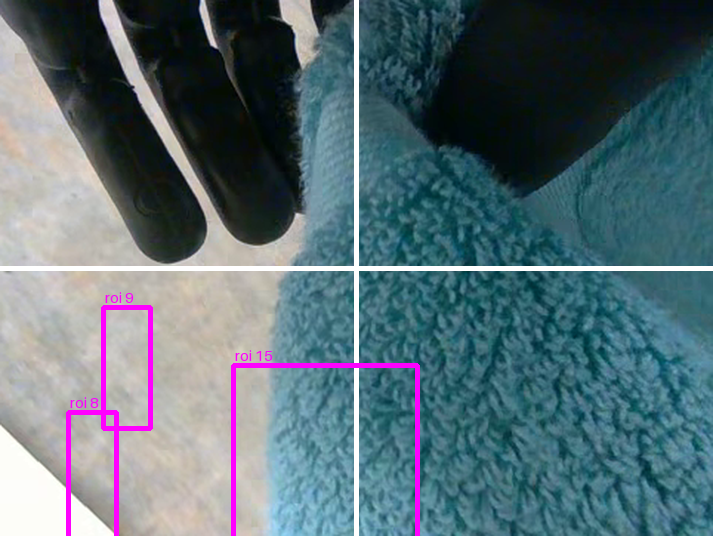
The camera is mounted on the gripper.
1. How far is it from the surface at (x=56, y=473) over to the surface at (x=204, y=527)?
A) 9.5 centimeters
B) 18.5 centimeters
B
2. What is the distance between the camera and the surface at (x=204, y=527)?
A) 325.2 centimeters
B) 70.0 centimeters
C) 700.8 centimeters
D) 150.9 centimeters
B
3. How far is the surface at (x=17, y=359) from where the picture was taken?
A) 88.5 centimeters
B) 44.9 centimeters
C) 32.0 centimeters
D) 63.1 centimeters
D
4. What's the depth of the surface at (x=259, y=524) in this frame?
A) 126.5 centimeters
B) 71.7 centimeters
B
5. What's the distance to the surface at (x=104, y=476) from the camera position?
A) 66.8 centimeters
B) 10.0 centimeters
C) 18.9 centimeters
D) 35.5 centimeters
A
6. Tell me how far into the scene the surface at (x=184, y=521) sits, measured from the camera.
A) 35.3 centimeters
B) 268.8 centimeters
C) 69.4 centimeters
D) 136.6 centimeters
C
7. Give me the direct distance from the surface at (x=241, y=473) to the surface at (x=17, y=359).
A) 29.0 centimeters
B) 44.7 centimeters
A
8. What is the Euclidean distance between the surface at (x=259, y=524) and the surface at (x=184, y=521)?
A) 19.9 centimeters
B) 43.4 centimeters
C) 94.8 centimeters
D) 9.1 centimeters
D
